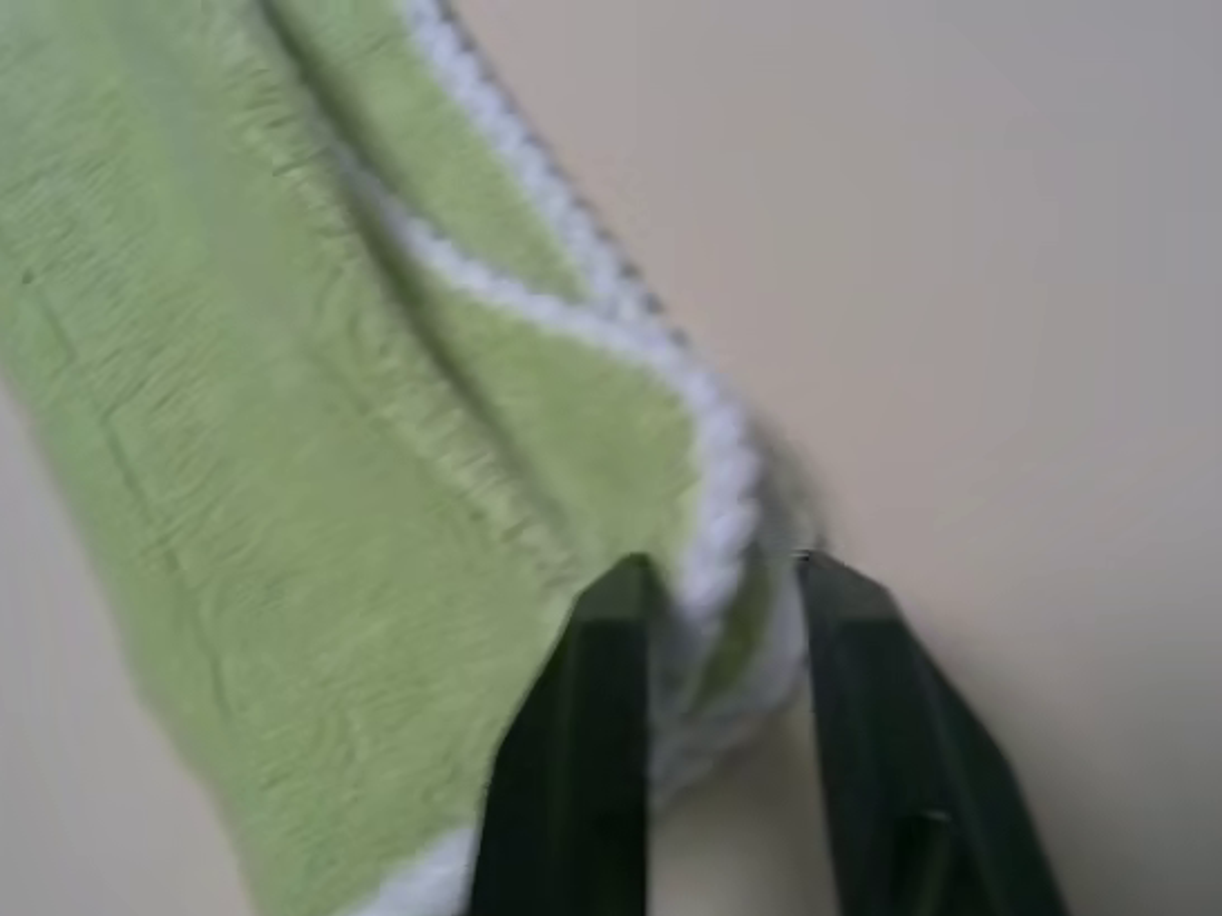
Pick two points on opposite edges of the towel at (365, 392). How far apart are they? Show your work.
Physical span: about 12.6 cm
Edges: (84, 538), (622, 261)
Apparent span = sqrt((622 - 84)^2 + (538 - 261)^2) = 605 px
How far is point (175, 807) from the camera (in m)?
0.197
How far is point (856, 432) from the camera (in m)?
0.182
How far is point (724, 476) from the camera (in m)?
0.142
